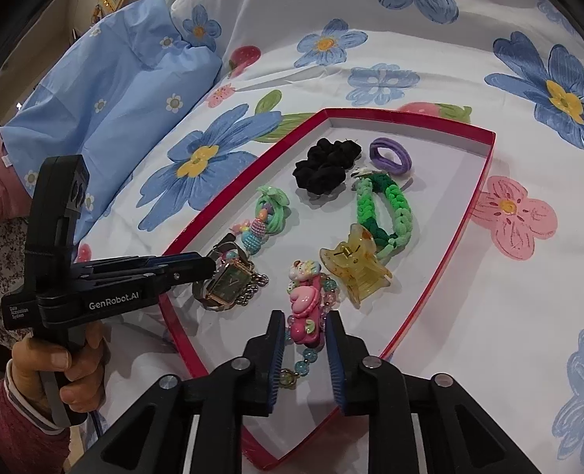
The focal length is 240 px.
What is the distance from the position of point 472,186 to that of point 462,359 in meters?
0.13

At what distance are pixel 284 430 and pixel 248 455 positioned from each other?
0.096ft

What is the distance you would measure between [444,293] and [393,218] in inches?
2.50

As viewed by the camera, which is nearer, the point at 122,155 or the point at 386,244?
the point at 386,244

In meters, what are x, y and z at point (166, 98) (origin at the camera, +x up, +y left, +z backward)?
(0.353, 0.315, -0.473)

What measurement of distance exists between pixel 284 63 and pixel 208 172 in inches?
11.43

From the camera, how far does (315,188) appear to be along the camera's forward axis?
0.20 metres

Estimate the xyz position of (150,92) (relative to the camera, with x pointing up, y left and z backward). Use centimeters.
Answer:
(37.6, 36.1, -45.5)

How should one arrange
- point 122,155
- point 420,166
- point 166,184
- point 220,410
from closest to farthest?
point 220,410
point 420,166
point 166,184
point 122,155

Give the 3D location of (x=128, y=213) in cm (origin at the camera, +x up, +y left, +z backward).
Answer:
(4.9, 30.1, -37.0)

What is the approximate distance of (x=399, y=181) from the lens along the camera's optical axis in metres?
0.18

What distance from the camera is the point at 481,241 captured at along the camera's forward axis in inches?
4.96

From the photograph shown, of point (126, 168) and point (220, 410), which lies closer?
point (220, 410)

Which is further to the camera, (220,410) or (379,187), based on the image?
(379,187)

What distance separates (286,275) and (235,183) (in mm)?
127

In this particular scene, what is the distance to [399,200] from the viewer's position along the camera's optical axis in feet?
0.52

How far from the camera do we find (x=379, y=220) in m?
0.17

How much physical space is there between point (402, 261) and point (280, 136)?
238mm

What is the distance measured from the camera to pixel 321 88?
339 mm

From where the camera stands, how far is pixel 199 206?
0.907 ft

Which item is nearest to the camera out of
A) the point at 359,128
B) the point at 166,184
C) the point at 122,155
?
the point at 359,128

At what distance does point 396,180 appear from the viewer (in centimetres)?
18.0

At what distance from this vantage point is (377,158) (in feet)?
0.66
